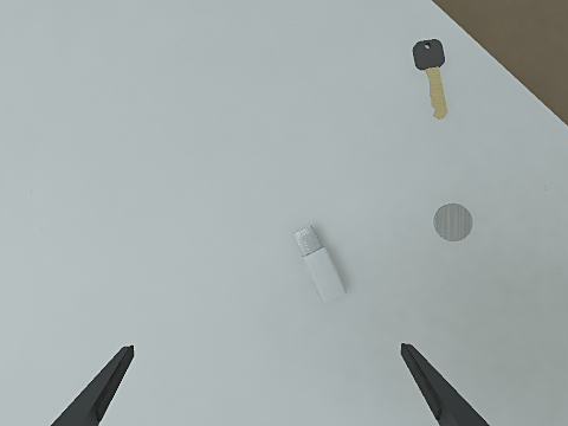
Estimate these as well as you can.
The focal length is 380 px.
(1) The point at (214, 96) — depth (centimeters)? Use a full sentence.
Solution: The distance from the camera to the point at (214, 96) is 24.3 centimeters.
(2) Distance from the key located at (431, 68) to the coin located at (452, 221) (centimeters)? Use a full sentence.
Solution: The direct distance between the coin located at (452, 221) and the key located at (431, 68) works out to 9.9 centimeters.
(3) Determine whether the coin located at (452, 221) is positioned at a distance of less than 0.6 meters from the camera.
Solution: Yes.
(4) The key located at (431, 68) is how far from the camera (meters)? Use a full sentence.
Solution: The distance from the camera to the key located at (431, 68) is 0.253 meters.
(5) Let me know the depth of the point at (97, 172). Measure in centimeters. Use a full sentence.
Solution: Seen from the camera, the point at (97, 172) lies at a depth of 23.4 centimeters.
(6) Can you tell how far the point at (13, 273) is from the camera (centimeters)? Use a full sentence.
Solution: Looking through the camera, the point at (13, 273) is about 22.5 centimeters away.
